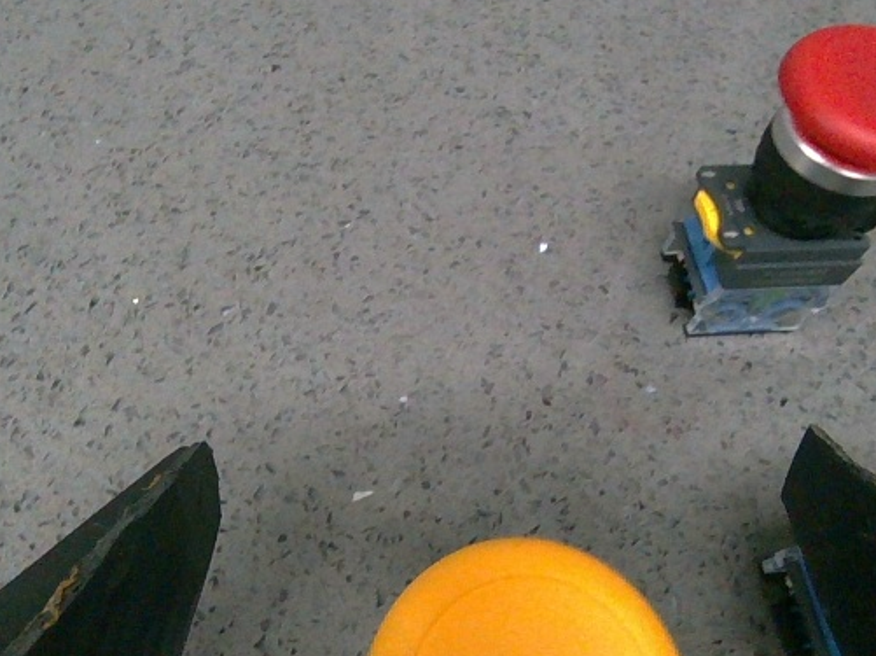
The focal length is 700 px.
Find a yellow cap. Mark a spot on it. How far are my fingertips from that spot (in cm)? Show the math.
Where the fingertips would meet: at (488, 460), depth: about 10.2 cm
Yellow cap: at (527, 635), depth: about 7.8 cm
Ahead = object depth - fingertip depth = 7.8 - 10.2 = -2.4 cm
Right of the fingertips: about 0.2 cm
Down from the fingertips: about 1.5 cm
Total distance = sqrt(ahead^2 + right^2 + down^2) = sqrt((-2.4)^2 + 0.2^2 + 1.5^2) = 2.8 cm
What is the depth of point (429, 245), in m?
0.20
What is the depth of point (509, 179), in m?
0.21
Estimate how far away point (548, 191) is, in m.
0.21
